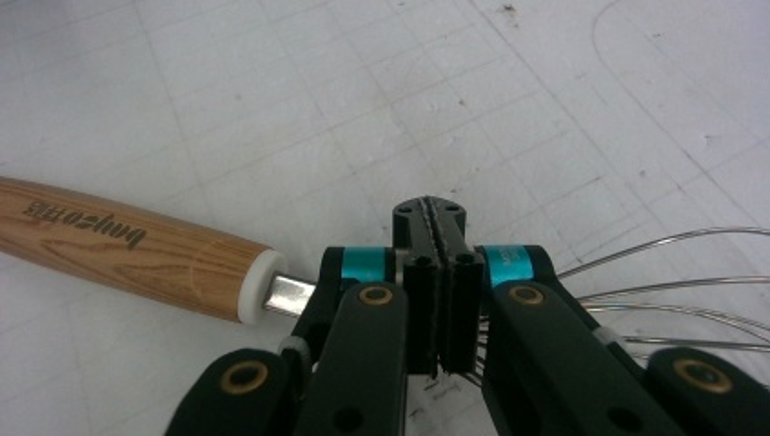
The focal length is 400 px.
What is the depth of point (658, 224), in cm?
12.3
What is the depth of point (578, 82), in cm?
14.5
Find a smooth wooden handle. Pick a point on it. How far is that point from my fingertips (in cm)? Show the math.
Where the fingertips would meet: at (416, 240), depth: about 11.2 cm
Smooth wooden handle: at (135, 249), depth: about 10.2 cm
Forward = object depth - fingertip depth = 10.2 - 11.2 = -1.0 cm
Right of the fingertips: about -7.3 cm
Down from the fingertips: about 0.2 cm
Distance = sqrt(forward^2 + right^2 + down^2) = sqrt((-1.0)^2 + (-7.3)^2 + 0.2^2) = 7.4 cm
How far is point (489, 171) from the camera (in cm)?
13.2
